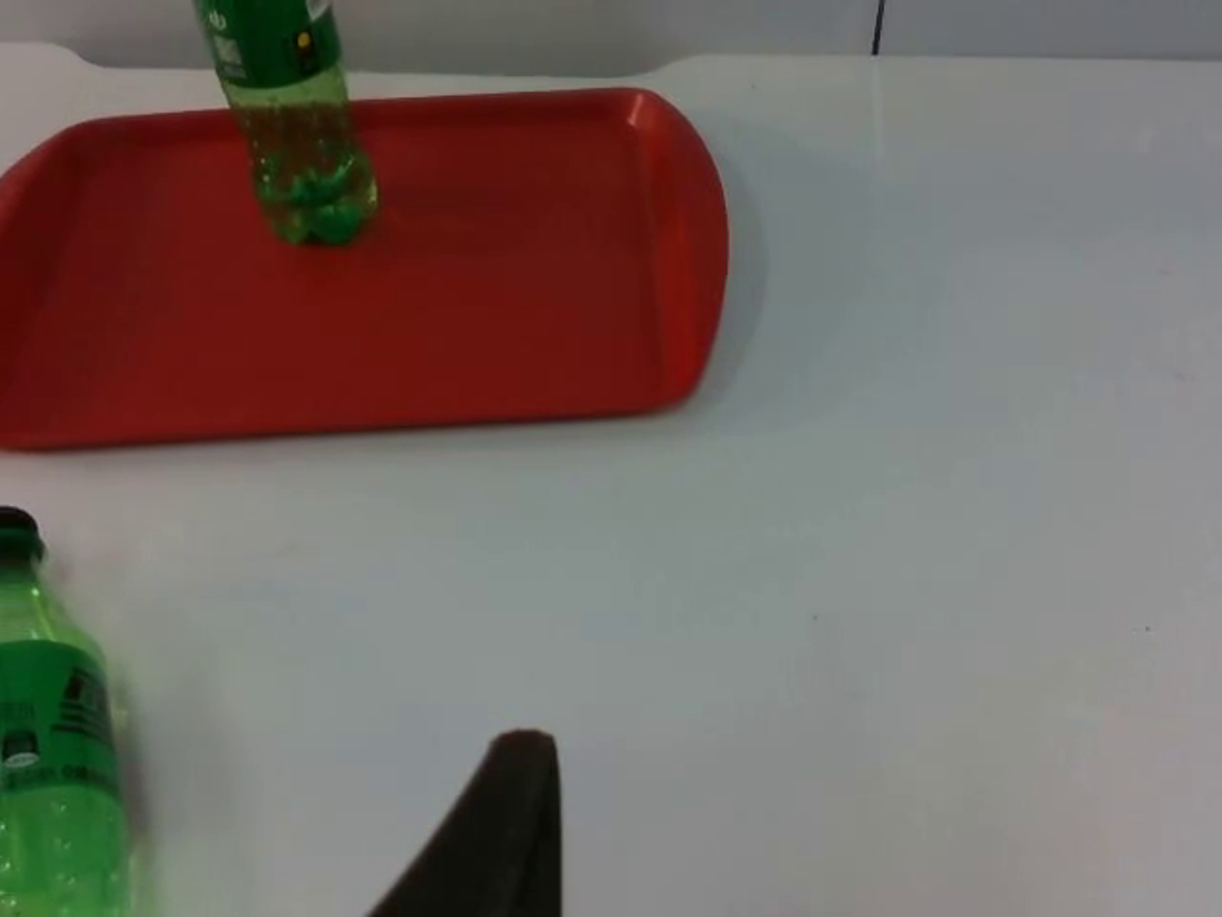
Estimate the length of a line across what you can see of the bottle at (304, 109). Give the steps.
Real size ≈ 5.3 cm
Edge pixels: (243, 130), (347, 96)
Apparent size = sqrt((347 - 243)^2 + (130 - 96)^2) = 109 px
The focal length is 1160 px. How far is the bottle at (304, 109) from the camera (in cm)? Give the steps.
Distance from the camera = focal length * real size / apparent size = 1160 * 5.3 / 109 = 56.4 cm
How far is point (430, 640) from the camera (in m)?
0.461
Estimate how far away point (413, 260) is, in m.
0.609
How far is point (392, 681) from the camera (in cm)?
45.1
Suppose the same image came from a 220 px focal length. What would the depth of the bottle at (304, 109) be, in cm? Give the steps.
Distance from the camera = focal length * real size / apparent size = 220 * 5.3 / 109 = 10.7 cm
